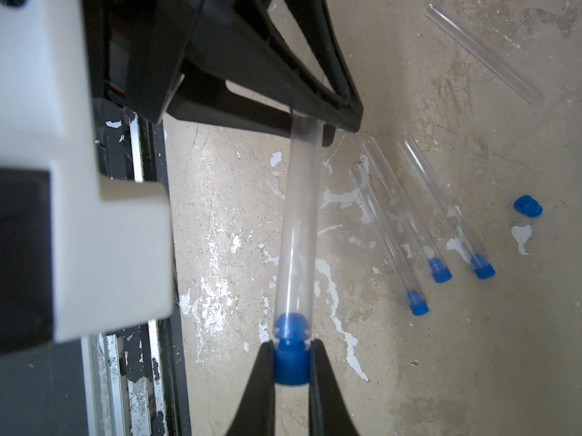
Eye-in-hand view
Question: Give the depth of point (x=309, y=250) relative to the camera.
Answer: Approx. 0.10 m.

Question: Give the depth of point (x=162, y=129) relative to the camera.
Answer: Approx. 0.28 m.

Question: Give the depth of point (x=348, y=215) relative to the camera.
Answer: Approx. 0.27 m.

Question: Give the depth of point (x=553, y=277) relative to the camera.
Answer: Approx. 0.26 m.

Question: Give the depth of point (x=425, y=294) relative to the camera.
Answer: Approx. 0.27 m.

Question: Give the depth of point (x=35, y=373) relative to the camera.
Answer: Approx. 0.28 m.

